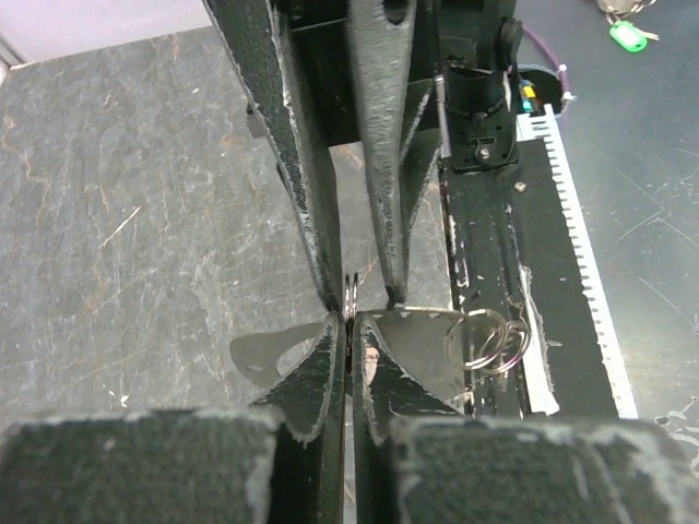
<question>What distance is the spot at pixel (49, 230) from the camera at?
A: 127.7 centimeters
B: 60.5 centimeters
C: 87.9 centimeters</question>
<answer>B</answer>
<question>How far apart are the spot at pixel (49, 230) and the spot at pixel (555, 95) in real space, point to point?
A: 109.4 centimeters
B: 64.1 centimeters</question>
<answer>B</answer>
<question>How far into the scene is the spot at pixel (115, 45), counting from the camera?
A: 9.8 centimeters
B: 39.3 centimeters
C: 19.6 centimeters
D: 78.7 centimeters</question>
<answer>D</answer>
